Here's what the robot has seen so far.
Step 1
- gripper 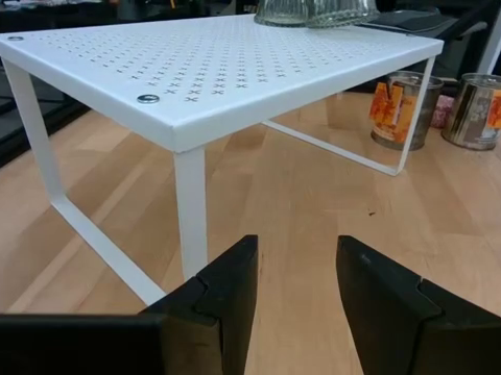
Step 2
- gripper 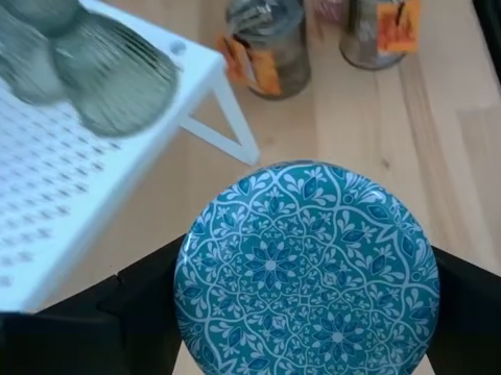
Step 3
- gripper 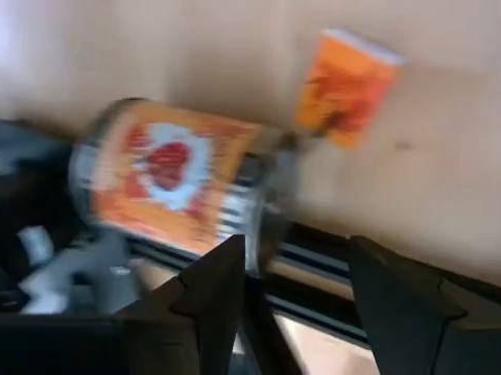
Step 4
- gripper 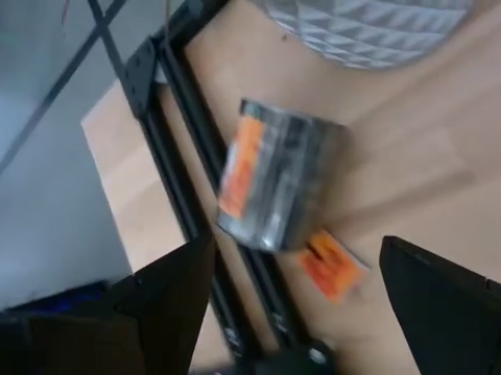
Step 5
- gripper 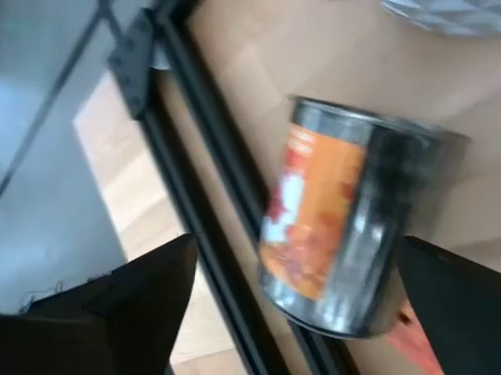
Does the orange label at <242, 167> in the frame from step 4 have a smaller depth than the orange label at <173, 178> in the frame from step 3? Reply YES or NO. NO
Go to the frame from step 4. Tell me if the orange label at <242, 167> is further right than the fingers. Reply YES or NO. NO
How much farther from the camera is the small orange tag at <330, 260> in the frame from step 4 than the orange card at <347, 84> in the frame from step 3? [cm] 11.0 centimetres
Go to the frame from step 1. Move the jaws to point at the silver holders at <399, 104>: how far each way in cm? 16.4 centimetres to the right, 1.2 centimetres up
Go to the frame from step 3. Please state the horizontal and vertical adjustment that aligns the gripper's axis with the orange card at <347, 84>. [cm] 2.9 centimetres to the right, 4.8 centimetres up
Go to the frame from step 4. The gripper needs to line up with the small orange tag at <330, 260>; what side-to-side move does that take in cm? 4.2 centimetres to the right
